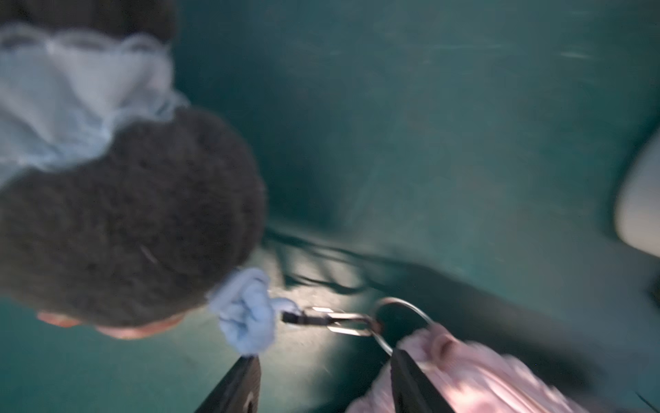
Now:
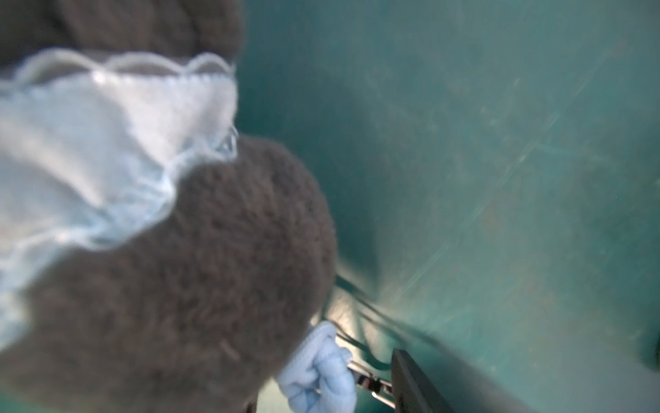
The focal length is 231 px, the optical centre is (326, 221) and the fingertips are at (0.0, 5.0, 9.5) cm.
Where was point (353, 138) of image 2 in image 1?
[267, 80]
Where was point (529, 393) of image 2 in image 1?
[502, 286]
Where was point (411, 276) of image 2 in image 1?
[357, 197]
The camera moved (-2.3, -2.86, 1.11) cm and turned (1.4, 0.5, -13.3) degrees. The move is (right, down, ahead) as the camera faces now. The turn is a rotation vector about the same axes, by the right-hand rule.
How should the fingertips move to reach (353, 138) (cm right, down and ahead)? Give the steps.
Same point in image 1: (267, 80)
Lens distortion: small
Without the rotation = (267, 80) rotated by (-1.4, -0.5, 13.3) degrees = (299, 78)
Shift in y = 78 - 138 = -60 px
Pixels from centre = 78 - 221 = -143 px
Depth = (focal length × move down - pixels from centre × move ahead) / shift = (231 × (-2.86) - (-143) × 1.11) / (-60) = (-660.66 - (-158.73)) / (-60) = -501.93 / (-60) = 8.4 cm
Right of the camera ≈ 1.0 cm
Down from the camera ≈ -2.8 cm
Offset = (right, down, depth) - fingertips = (1.0, -2.8, 8.4) - (0.0, 5.0, 9.5) = (1.0, -7.8, -1.1) cm
Between the fingers? no
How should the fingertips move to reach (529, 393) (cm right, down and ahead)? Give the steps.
Same point in image 1: (502, 286)
Lens distortion: small, but non-square pixels can throw off triangulation
Depth by eye ≈ 14.1 cm
Right of the camera ≈ 12.5 cm
Down from the camera ≈ 9.8 cm
Offset = (right, down, depth) - fingertips = (12.5, 9.8, 14.1) - (0.0, 5.0, 9.5) = (12.5, 4.8, 4.6) cm
Between the fingers? no
